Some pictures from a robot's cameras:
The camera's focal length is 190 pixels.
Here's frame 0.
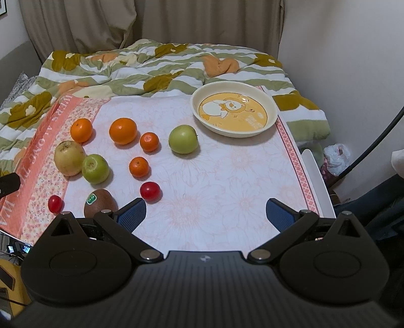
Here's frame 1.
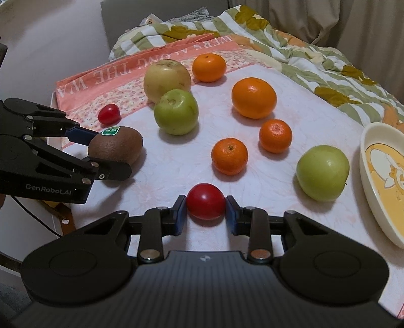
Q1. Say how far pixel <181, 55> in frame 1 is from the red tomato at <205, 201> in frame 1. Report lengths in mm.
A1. 379 mm

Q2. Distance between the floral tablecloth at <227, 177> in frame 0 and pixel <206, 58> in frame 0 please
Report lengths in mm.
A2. 835 mm

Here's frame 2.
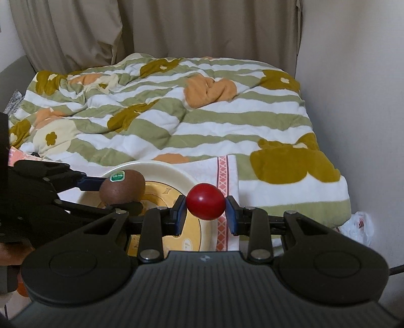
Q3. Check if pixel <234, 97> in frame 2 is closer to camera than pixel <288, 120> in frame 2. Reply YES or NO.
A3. NO

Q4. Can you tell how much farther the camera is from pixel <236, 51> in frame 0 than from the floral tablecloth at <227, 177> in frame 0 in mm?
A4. 816 mm

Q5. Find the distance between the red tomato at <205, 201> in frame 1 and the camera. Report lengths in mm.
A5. 140 mm

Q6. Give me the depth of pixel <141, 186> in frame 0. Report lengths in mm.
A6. 288 mm

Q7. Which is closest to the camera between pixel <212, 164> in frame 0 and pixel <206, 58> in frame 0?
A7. pixel <212, 164> in frame 0

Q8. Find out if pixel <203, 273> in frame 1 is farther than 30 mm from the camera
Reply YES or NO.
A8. YES

